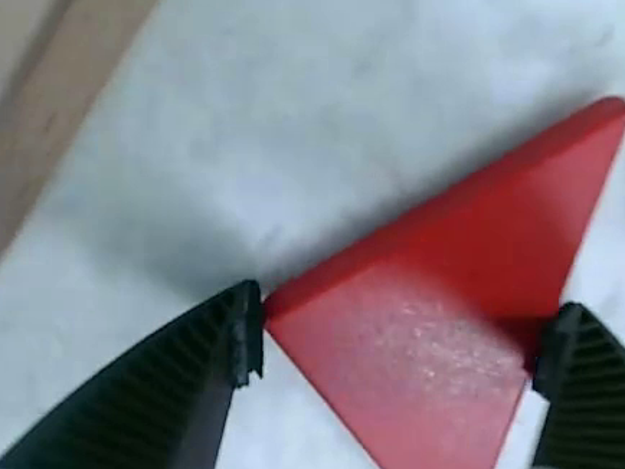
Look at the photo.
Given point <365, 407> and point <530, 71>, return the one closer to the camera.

point <530, 71>

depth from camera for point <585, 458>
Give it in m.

0.088 m

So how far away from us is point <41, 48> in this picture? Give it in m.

0.101 m

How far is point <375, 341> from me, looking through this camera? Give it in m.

0.118 m

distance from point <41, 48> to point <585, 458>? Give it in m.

0.099 m

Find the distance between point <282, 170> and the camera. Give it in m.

0.111 m

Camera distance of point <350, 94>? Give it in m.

0.105 m

